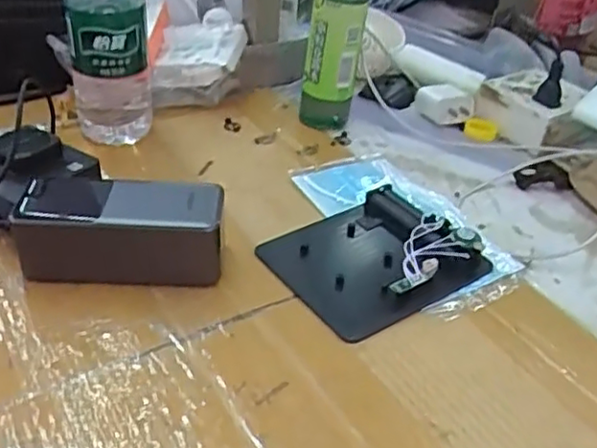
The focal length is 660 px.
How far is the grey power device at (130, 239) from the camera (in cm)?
43.4
